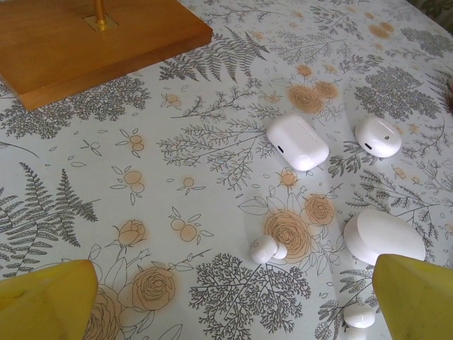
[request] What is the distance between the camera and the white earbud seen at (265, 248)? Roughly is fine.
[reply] The depth at the white earbud seen at (265, 248) is 19cm.
